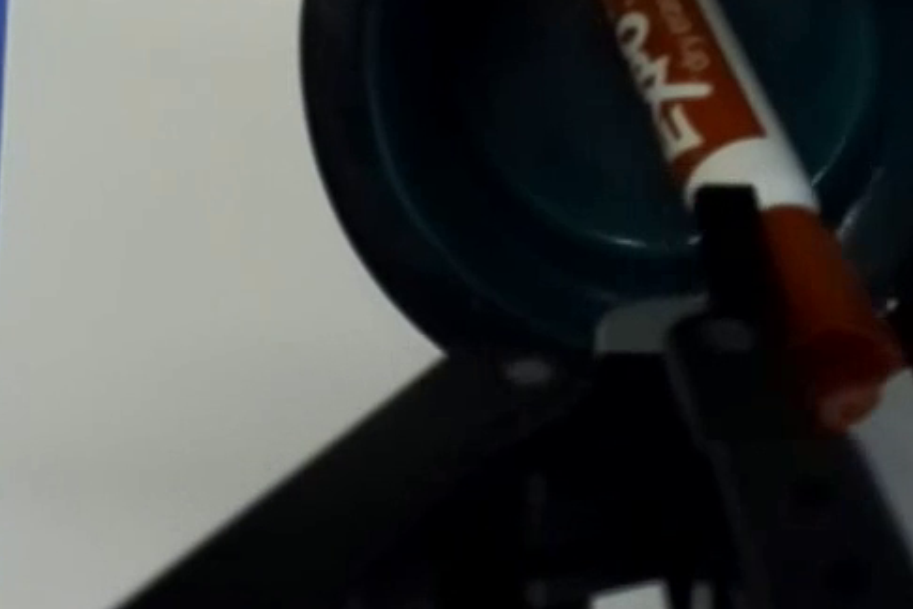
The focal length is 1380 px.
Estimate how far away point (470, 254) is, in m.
0.19
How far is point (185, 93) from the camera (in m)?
0.27
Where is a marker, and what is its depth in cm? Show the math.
Location: (716, 136)
Endpoints: (668, 165), (773, 111)
Size in the image = sqrt((773 - 668)^2 + (165 - 111)^2) = 118 px
Physical size ≈ 1.7 cm
Depth = focal length * physical size / size in the image = 1380 * 1.7 / 118 = 19.9 cm
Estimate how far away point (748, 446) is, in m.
0.10
